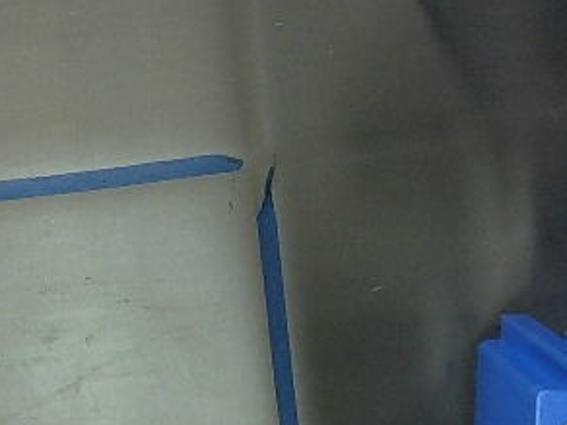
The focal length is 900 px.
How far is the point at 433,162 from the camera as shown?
470 mm

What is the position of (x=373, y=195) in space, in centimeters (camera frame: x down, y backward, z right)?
(-0.9, -47.1, 4.6)

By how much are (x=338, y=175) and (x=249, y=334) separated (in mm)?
96

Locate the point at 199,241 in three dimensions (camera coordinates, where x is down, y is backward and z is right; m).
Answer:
(0.015, -0.471, -0.044)

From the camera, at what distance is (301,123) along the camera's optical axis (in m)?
0.466

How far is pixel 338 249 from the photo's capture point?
1.552 ft

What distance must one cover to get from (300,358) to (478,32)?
0.189 meters

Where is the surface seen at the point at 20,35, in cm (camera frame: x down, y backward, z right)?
(-9.0, -45.8, -13.4)

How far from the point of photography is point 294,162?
468 mm

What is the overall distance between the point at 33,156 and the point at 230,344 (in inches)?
5.63

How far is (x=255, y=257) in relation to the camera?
0.472 meters

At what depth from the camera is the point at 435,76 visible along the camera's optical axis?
1.528 ft

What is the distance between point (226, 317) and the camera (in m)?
0.475

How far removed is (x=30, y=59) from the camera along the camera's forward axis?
18.06 inches

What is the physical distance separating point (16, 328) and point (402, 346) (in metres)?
0.208

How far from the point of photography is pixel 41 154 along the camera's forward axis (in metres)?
0.464

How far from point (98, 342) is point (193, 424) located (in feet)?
0.225

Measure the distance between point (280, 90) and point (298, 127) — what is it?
0.021 m
